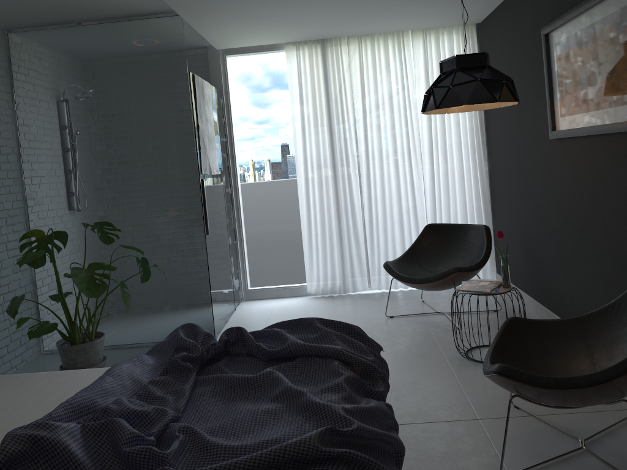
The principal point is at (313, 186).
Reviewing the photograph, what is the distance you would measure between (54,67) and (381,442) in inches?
149

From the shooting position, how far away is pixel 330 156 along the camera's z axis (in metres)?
5.27

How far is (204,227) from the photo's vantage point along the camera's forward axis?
4.20m

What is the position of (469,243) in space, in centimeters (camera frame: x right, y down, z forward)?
(130, 47, 453)

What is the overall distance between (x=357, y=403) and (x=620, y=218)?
1858 mm

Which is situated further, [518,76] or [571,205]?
[518,76]

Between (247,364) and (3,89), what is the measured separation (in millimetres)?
3194

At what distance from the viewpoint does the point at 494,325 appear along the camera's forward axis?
13.2 ft

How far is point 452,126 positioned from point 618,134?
8.21 feet

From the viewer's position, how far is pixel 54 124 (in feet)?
13.8

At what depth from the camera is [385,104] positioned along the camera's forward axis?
5.24m

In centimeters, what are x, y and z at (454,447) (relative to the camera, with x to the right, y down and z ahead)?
(63, 116, 241)

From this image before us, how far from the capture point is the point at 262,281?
18.0 ft

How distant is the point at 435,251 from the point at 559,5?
2.21 meters

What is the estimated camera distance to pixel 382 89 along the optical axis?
5.19 metres

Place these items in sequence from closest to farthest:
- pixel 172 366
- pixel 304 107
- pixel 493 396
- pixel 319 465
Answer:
1. pixel 319 465
2. pixel 172 366
3. pixel 493 396
4. pixel 304 107

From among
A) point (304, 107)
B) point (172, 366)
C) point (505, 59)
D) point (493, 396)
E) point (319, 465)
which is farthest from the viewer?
point (304, 107)

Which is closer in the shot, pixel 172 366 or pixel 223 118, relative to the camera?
pixel 172 366

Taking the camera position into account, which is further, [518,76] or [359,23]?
[359,23]

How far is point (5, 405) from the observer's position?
2.23 meters

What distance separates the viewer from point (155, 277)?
13.9 ft

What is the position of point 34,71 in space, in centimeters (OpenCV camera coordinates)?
(-217, -89, 420)

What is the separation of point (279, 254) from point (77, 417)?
3800 millimetres
